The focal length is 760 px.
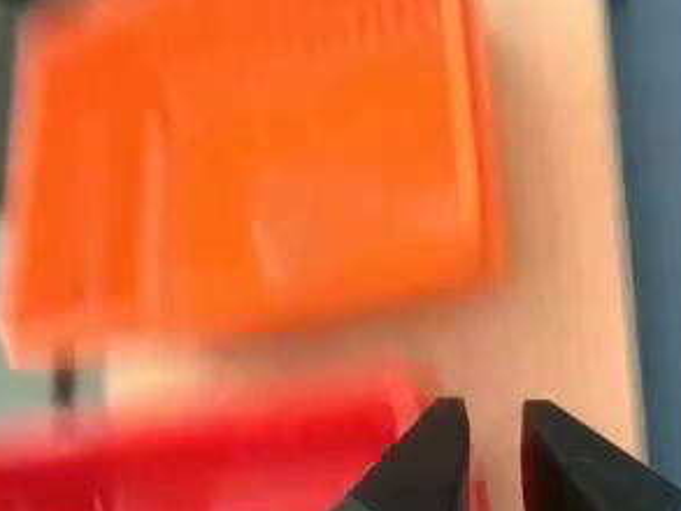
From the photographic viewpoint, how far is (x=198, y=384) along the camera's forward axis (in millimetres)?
280

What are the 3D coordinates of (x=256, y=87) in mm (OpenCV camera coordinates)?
(-29, -60, 281)

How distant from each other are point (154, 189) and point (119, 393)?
81 mm

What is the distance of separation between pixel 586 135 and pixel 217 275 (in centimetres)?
13.3

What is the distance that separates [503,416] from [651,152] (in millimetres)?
111

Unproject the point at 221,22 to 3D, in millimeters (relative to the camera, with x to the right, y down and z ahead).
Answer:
(-38, -77, 262)

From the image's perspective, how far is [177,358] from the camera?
29.0cm

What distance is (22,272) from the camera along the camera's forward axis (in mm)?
252

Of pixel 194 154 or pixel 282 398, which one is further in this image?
pixel 194 154

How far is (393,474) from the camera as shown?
0.255 ft

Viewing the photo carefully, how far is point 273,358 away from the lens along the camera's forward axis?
26.4 cm

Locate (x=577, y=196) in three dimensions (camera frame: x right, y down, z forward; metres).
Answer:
(0.070, -0.017, 0.216)

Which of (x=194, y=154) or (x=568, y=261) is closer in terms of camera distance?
(x=568, y=261)

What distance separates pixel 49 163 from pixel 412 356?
5.51 inches

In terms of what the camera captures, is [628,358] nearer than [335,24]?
Yes

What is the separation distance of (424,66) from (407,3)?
1.9 cm

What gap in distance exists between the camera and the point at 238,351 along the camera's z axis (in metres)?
0.273

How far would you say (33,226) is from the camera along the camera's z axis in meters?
0.259

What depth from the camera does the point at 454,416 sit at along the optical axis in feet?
0.312

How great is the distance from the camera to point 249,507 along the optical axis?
0.763 feet

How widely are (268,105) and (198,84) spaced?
0.028m
